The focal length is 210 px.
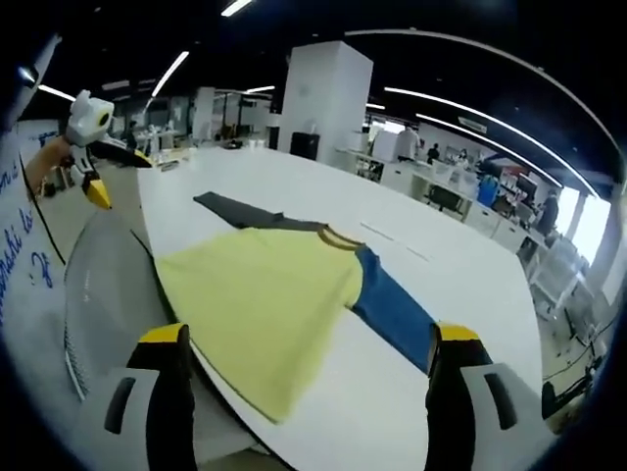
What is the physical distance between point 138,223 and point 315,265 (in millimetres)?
531

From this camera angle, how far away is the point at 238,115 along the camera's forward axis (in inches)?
224.51

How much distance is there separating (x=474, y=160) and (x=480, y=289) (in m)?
6.739

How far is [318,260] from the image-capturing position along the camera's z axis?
454 mm

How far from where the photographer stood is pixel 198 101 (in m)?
4.705

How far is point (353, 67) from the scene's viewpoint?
96.35 inches

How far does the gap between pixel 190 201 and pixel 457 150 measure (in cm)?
703.9

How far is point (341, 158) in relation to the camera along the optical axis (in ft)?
10.726

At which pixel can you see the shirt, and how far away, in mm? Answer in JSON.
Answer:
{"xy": [260, 299], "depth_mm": 334}

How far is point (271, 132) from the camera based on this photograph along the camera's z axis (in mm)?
3677

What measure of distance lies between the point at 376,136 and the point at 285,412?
9.148 feet

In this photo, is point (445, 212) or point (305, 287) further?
point (445, 212)

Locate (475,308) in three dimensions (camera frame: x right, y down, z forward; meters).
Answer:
(0.407, 0.178, 0.364)

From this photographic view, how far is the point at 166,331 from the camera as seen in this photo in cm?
7.9

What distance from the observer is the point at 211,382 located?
206mm

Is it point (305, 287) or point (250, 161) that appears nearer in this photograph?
point (305, 287)

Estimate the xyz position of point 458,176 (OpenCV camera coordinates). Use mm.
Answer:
(1722, -691, 1884)

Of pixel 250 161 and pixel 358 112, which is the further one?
pixel 358 112
